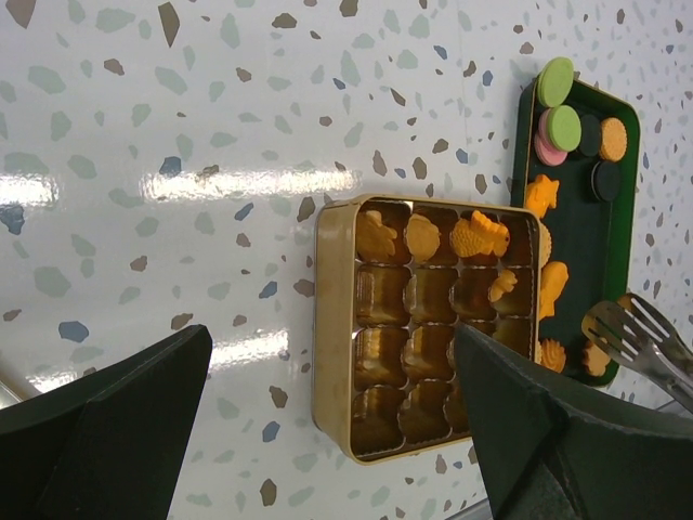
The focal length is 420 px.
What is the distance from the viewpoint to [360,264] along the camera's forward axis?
0.992 feet

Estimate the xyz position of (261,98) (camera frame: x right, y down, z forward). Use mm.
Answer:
(-64, -115, 293)

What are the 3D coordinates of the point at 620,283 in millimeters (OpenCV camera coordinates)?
(304, 22, 476)

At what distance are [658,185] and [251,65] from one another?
0.530 m

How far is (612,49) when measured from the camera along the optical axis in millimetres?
482

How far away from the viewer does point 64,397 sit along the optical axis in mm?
84

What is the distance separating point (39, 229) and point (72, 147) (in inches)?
1.97

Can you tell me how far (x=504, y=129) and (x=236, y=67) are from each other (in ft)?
0.835

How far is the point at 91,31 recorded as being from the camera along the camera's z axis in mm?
245

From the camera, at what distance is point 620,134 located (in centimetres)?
46.7

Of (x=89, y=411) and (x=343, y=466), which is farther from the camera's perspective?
(x=343, y=466)

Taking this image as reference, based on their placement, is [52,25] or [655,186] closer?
[52,25]

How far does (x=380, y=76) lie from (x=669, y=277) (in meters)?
0.491

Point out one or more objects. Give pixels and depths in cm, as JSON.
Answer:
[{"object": "tin", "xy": [336, 325], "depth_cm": 28.2}]

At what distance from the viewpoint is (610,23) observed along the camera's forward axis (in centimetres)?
47.8

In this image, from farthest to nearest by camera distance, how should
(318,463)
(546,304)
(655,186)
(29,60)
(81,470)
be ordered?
(655,186) > (546,304) > (318,463) > (29,60) > (81,470)

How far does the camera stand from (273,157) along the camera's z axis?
0.982 ft

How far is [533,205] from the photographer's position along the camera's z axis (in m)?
0.400
